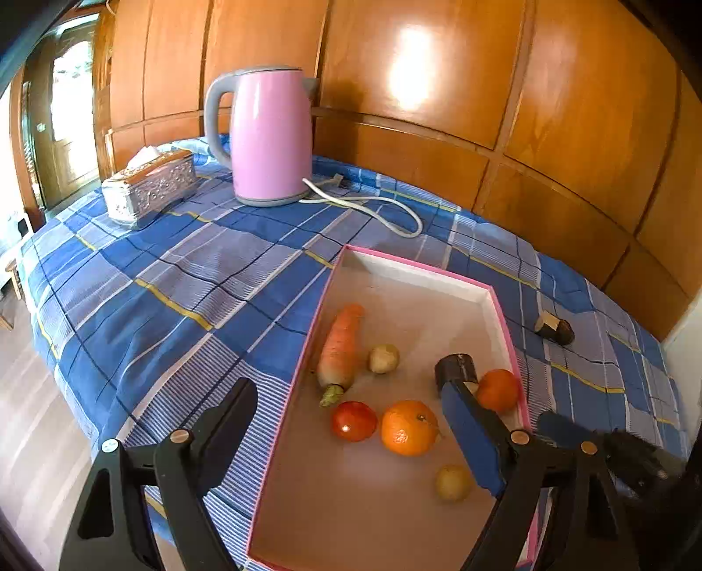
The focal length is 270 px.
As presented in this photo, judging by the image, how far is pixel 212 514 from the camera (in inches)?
4.79

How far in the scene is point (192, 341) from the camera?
210 mm

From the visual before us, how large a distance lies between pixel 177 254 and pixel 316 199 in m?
0.25

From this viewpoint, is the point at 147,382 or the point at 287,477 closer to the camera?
the point at 287,477

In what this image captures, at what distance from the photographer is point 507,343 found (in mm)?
233

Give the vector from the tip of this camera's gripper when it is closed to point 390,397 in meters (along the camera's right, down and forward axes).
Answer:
(0.034, 0.038, 0.073)

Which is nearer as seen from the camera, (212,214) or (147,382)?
(147,382)

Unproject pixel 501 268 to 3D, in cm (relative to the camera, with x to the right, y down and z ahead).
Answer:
(25.4, -6.2, 39.2)

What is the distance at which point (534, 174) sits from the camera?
0.38m

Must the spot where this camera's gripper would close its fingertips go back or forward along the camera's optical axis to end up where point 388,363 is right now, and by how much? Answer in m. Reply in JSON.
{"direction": "forward", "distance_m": 0.075}

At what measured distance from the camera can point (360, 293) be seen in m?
0.28

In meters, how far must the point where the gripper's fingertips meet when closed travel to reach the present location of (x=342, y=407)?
0.05

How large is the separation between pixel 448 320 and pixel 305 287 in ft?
0.53

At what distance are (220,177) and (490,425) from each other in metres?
0.64

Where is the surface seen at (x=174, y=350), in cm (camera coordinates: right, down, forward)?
(-15.2, 3.9, 19.8)

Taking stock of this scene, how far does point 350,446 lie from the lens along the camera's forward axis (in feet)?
0.56

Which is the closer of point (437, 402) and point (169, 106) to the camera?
point (437, 402)

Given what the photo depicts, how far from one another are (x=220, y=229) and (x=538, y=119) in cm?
58.2

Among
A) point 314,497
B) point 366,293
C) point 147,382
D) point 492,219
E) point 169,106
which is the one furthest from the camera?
point 169,106

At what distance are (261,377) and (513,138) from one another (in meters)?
0.55

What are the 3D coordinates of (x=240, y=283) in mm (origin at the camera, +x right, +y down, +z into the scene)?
(-116, -24, 275)

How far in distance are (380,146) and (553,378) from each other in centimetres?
50.3

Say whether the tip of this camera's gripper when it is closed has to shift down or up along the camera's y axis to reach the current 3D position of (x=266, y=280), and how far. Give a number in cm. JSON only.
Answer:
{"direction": "up", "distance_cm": 6.2}

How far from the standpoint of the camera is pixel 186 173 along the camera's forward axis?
40.1cm

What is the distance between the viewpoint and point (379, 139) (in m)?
0.47

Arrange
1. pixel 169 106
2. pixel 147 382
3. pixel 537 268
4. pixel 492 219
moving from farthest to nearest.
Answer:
pixel 169 106 → pixel 492 219 → pixel 537 268 → pixel 147 382

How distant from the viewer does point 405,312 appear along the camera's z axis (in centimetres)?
27.8
